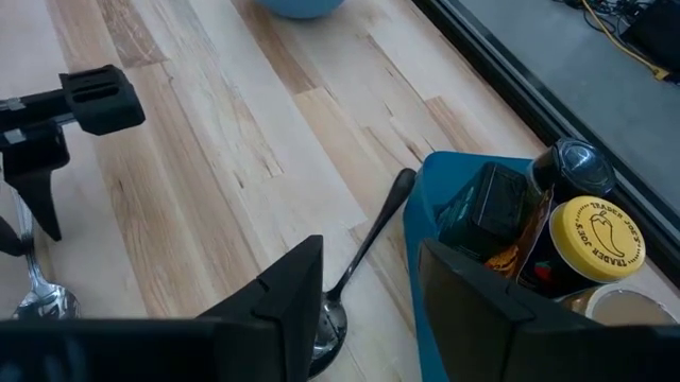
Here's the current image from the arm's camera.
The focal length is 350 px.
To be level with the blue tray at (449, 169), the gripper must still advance 6.3 inches.
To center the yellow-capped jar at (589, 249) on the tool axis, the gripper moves 4.9 inches to the right and 1.5 inches down.
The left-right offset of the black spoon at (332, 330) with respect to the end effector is 0.6 inches to the left.
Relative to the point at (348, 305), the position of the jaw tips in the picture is higher.
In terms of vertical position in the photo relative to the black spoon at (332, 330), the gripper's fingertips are further up.
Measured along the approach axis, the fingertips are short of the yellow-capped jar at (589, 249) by 2.6 inches.
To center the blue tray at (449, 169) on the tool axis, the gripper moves 2.9 inches to the right and 0.8 inches down.
